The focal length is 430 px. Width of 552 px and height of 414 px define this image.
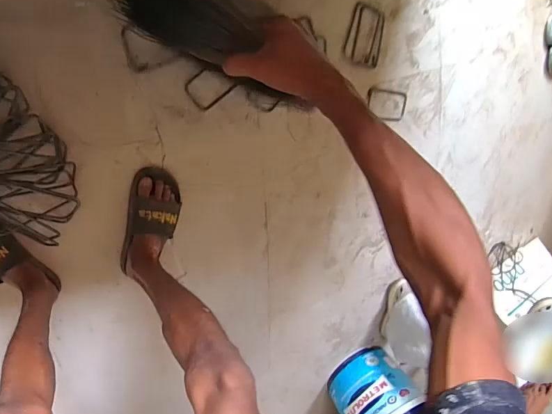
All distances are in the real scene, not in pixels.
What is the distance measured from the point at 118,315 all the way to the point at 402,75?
95.6cm

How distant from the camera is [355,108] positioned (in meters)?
0.400

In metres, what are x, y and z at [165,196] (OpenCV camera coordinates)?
(-0.236, -0.023, 0.894)

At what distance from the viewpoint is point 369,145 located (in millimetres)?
388

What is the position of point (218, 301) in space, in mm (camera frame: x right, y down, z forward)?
(-145, 257, 1144)

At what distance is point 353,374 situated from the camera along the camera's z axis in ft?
4.887

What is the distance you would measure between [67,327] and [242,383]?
0.650 m

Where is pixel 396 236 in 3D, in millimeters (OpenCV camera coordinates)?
(112, 29, 381)

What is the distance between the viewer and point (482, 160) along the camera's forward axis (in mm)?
1416

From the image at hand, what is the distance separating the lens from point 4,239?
735 millimetres

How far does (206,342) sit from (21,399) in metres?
0.288

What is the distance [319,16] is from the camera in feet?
2.964

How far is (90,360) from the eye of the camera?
1037 mm

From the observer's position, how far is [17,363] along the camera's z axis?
59.5 cm

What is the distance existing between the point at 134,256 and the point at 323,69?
60.8 cm

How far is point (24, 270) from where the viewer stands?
2.588 ft
